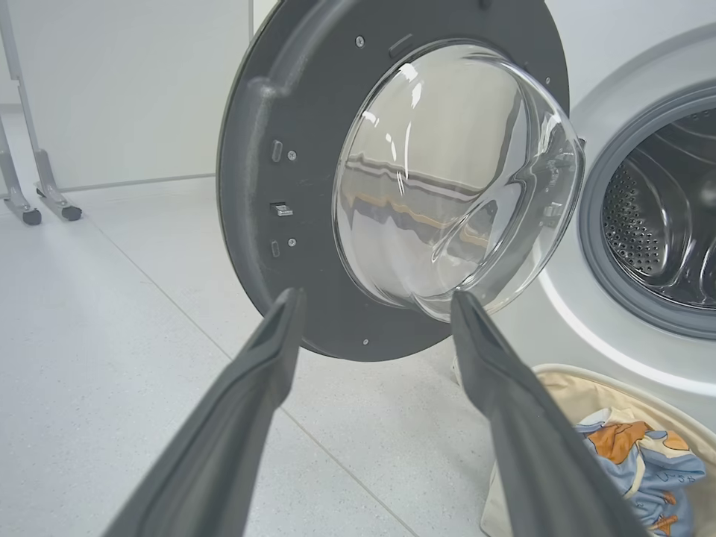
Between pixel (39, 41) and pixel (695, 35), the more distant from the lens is pixel (39, 41).
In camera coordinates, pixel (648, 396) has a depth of 52.5 cm.
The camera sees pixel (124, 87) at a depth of 153.2 cm.
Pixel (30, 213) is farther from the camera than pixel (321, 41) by 120.6 cm.
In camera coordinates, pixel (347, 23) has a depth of 27.0 cm.
